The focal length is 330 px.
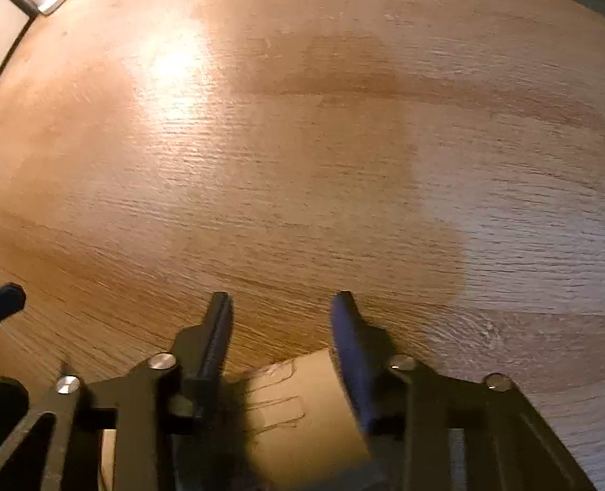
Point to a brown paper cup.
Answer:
(302,420)

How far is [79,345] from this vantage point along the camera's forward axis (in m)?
0.160

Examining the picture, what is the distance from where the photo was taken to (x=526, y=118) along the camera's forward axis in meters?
0.130

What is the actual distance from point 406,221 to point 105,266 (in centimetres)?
16.2

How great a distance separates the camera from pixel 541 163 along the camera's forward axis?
0.125m

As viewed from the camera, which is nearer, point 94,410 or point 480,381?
point 94,410

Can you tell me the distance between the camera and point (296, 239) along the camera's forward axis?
0.477ft

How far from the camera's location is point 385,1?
161mm

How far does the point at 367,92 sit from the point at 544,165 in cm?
9.8

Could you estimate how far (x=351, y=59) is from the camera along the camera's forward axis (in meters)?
0.157

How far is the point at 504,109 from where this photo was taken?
13.4 cm

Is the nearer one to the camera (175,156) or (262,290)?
(262,290)

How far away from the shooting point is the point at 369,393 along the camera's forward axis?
0.077m

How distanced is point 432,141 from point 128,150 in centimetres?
17.4

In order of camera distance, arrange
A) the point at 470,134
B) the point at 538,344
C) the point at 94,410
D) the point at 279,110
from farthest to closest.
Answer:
1. the point at 279,110
2. the point at 470,134
3. the point at 538,344
4. the point at 94,410

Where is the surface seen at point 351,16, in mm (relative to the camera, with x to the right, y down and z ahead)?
(33, -138, 163)

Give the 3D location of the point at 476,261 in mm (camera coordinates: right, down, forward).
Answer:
(74, 8, 127)

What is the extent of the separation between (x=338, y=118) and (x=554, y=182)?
0.115 metres
